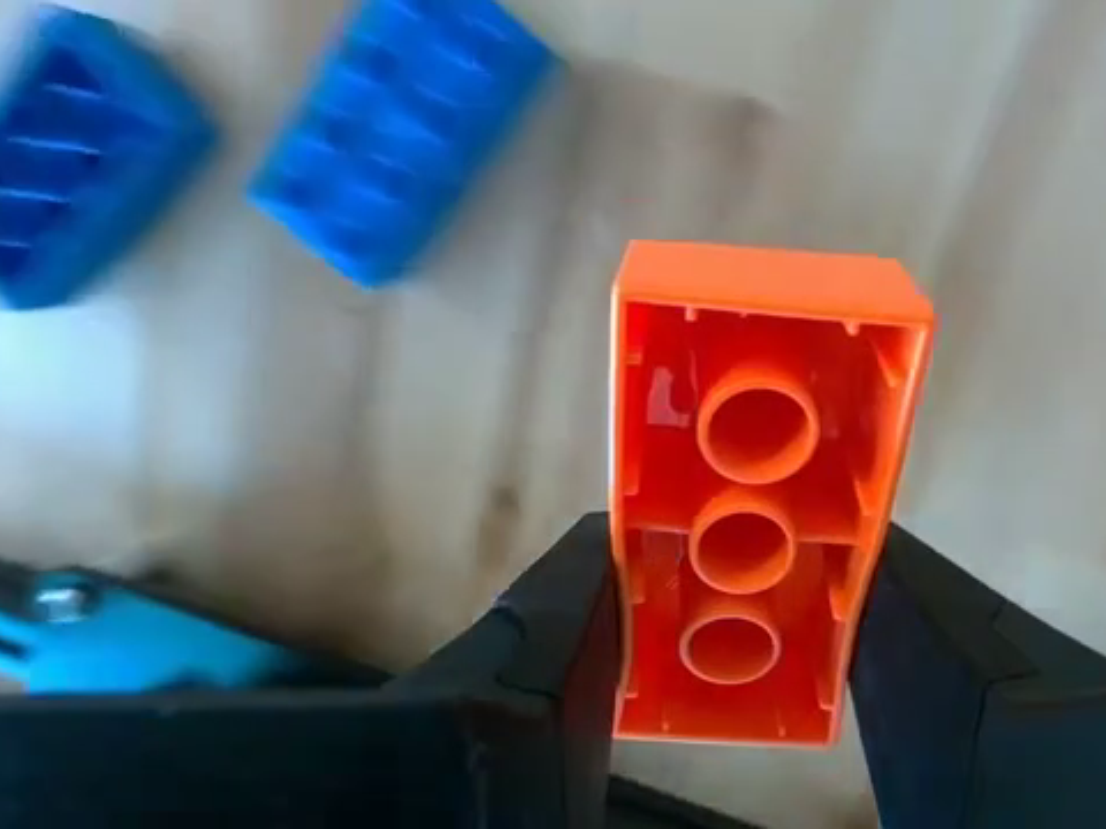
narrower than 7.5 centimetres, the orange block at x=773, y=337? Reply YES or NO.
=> YES.
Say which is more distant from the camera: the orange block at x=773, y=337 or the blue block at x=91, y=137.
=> blue block
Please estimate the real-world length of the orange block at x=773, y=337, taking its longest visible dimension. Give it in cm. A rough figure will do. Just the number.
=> 6
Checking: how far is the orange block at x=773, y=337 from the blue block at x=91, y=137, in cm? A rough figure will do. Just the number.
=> 17
